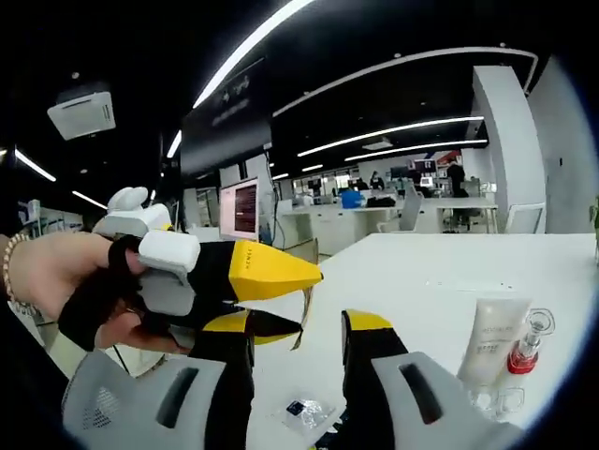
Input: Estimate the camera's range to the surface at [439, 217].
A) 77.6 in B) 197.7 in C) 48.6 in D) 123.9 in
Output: A
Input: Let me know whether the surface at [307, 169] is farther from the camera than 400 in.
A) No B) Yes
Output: A
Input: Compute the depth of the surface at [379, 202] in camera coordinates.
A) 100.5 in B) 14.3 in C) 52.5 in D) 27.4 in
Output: A
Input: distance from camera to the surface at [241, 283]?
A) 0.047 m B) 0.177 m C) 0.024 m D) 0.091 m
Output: D
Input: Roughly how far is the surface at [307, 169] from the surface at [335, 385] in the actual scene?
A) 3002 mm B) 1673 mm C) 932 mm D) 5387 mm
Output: D
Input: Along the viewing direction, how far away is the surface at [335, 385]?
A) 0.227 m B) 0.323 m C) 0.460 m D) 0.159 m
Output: A
